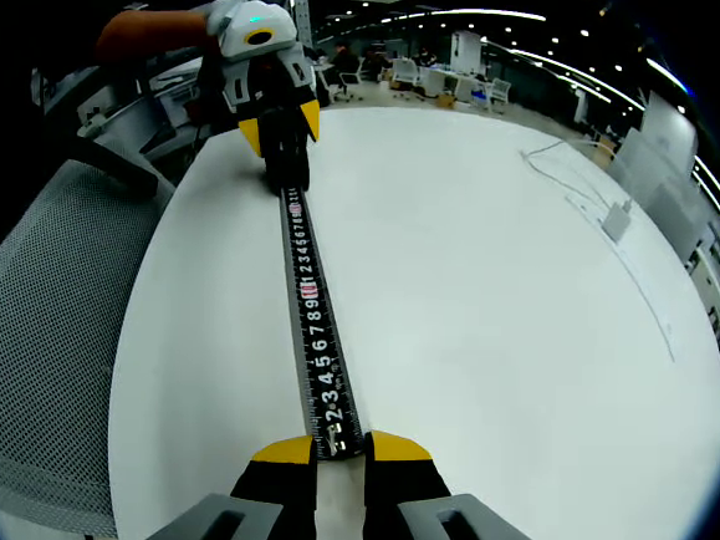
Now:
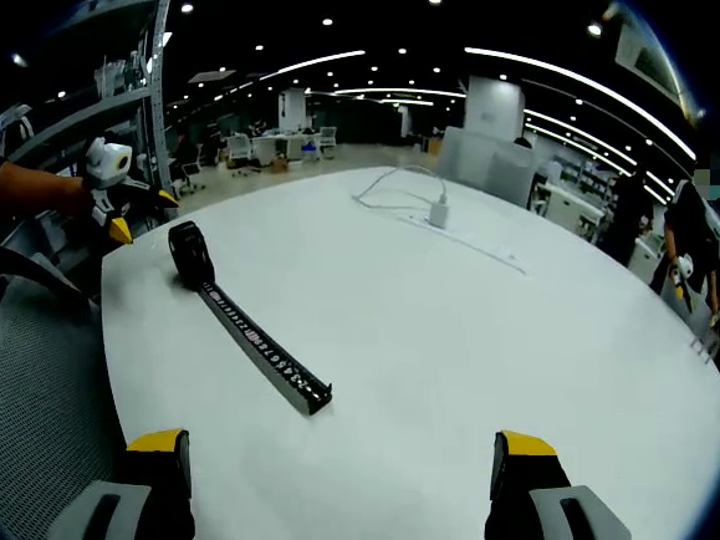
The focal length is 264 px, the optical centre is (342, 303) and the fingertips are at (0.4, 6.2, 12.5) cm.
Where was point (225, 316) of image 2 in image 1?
[290, 243]
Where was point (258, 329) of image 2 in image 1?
[320, 282]
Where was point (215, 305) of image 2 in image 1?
[287, 222]
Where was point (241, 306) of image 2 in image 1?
[322, 236]
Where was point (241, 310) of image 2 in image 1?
[316, 244]
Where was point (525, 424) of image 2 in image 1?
out of view
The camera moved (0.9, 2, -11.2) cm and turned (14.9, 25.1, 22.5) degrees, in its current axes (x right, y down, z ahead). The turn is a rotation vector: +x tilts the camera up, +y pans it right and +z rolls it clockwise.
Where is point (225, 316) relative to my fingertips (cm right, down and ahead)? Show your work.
Same point in image 1: (290, 243)
Lens distortion: too large to triangulate
Depth ~ 26.6 cm
Right of the camera ~ -12.7 cm
Down from the camera ~ 1.4 cm
Offset = (right, down, depth) - fingertips = (-12.7, 1.4, 26.6) - (0.4, 6.2, 12.5) = (-13.1, -4.8, 14.1) cm
Between the fingers? no
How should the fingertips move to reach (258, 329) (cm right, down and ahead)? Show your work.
Same point in image 1: (320, 282)
Lens distortion: small
Corrected for the turn = (320, 282) rotated by (-14.9, -25.1, -22.5) degrees = (198, 390)
Shift in y = 390 - 329 = 61 px
Pixels from centre = 390 - 303 = 87 px
Depth = (focal length * move down - pixels from centre * move ahead) / shift = (264 * 2 - 87 * (-11.2)) / 61 = (528 - (-974.4)) / 61 = 1502.4 / 61 = 24.6 cm
Right of the camera ~ -8.2 cm
Down from the camera ~ 2.5 cm
Offset = (right, down, depth) - fingertips = (-8.2, 2.5, 24.6) - (0.4, 6.2, 12.5) = (-8.6, -3.7, 12.1) cm
Between the fingers? no
